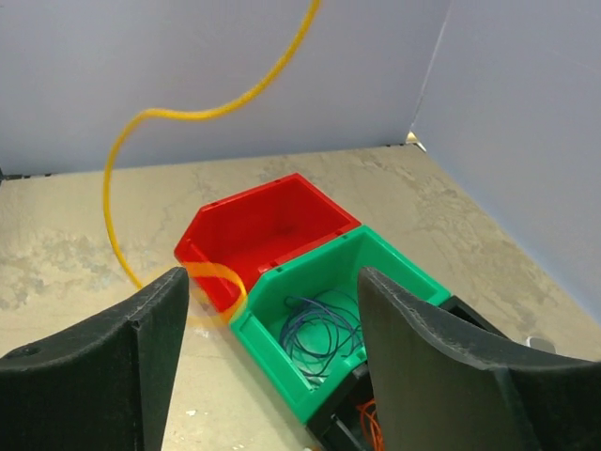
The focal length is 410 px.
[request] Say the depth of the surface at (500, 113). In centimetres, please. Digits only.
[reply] 61.5
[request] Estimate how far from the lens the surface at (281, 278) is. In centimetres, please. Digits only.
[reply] 39.7
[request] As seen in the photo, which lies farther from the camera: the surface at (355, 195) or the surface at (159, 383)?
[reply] surface at (355, 195)
